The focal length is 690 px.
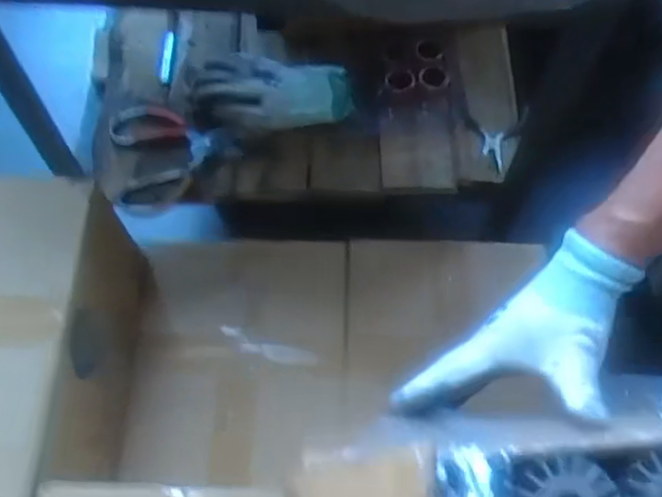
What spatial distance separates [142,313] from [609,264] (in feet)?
1.628

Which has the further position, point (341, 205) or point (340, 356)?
point (341, 205)

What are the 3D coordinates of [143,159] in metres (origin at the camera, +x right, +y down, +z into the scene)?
(-0.232, -0.111, 0.857)

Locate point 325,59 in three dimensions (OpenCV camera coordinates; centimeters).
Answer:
(-0.8, -24.6, 89.9)

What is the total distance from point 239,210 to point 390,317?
0.238 m

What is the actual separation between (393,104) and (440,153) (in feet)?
0.281

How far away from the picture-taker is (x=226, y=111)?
2.756ft

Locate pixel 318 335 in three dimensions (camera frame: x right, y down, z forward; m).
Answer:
(-0.013, 0.092, 0.738)

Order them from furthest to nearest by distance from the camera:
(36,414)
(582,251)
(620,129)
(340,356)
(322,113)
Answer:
(620,129)
(322,113)
(340,356)
(36,414)
(582,251)

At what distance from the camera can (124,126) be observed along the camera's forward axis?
0.876 m

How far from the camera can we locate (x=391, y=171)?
854 millimetres

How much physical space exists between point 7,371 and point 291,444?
26.1cm

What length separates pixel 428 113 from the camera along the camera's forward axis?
874 mm

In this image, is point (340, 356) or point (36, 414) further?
point (340, 356)

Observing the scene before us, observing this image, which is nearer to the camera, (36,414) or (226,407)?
(36,414)

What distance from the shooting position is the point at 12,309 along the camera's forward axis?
572mm

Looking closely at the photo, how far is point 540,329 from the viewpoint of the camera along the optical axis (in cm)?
43.8

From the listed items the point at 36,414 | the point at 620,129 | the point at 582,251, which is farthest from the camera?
the point at 620,129

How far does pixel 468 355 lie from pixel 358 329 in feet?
0.975

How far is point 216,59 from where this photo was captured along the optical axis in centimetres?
88.8

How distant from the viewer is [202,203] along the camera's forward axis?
0.839m

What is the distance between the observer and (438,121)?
2.868ft

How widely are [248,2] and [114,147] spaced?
13.69 inches
